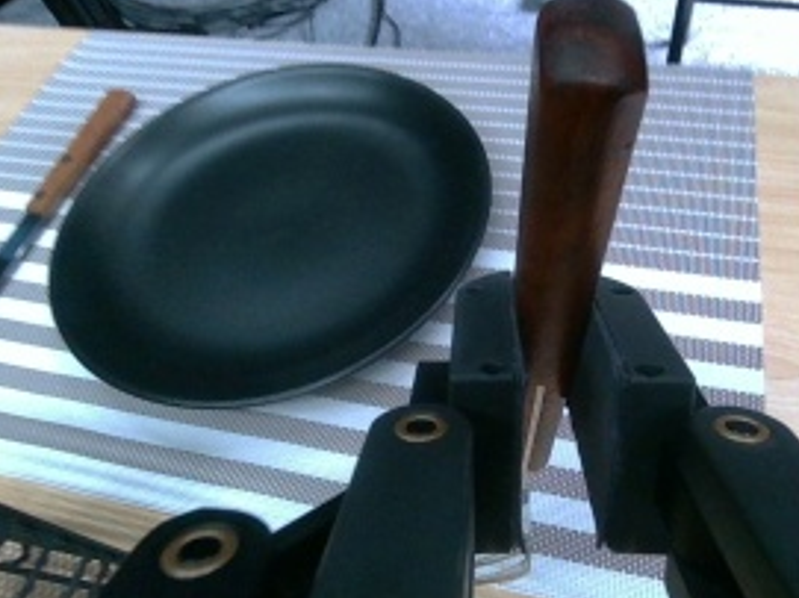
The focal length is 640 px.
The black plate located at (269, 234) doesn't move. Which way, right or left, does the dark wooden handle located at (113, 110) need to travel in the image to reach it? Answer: Right.
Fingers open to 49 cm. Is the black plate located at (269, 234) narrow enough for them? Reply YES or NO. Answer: YES.
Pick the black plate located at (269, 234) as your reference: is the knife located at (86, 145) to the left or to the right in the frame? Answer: Left.
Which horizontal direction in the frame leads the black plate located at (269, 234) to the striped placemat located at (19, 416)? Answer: Left.
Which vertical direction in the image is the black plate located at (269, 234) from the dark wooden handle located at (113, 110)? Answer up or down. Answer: Down.
